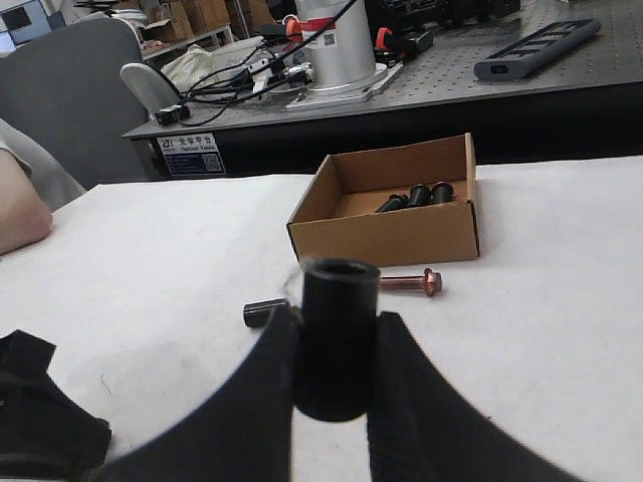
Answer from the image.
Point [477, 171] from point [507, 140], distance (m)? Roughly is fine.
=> 0.07 m
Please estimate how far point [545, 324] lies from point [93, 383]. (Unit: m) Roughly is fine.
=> 0.31 m
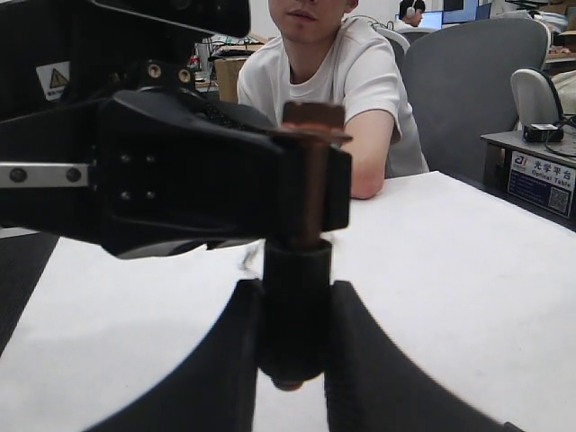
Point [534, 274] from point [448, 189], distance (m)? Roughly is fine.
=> 0.24 m
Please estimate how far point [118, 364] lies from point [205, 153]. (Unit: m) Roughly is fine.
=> 0.29 m
